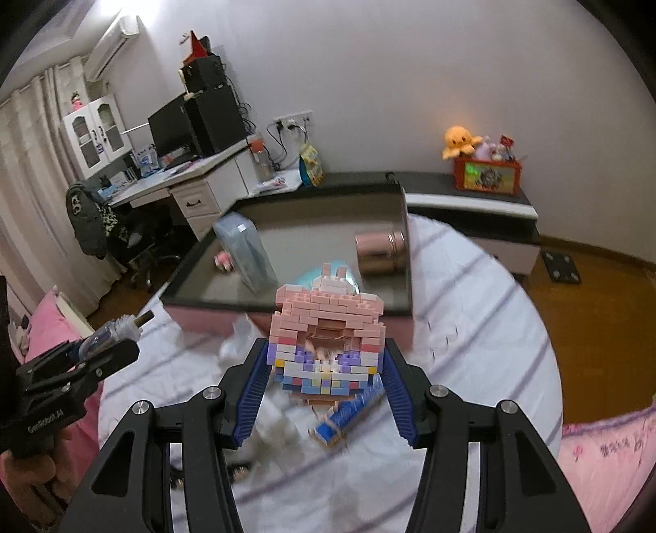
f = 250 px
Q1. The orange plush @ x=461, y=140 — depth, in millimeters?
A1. 864 mm

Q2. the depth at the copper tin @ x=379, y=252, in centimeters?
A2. 26.2 cm

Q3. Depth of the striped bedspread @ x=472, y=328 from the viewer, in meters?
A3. 0.210 m

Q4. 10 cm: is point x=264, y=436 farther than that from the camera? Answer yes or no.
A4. yes

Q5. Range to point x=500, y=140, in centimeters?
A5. 88.5 cm

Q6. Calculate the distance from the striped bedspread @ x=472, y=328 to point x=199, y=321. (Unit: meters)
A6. 0.291 m

